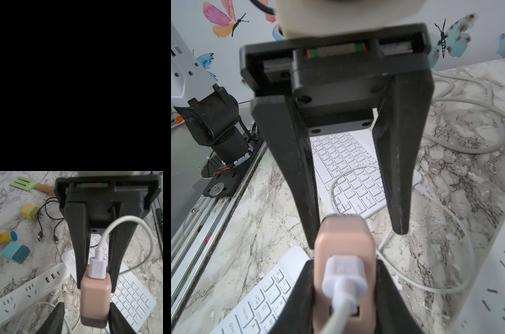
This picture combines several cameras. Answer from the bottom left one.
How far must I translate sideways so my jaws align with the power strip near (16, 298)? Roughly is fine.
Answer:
14 cm to the left.
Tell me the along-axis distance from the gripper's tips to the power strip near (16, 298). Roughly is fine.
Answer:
Looks like 6 cm.
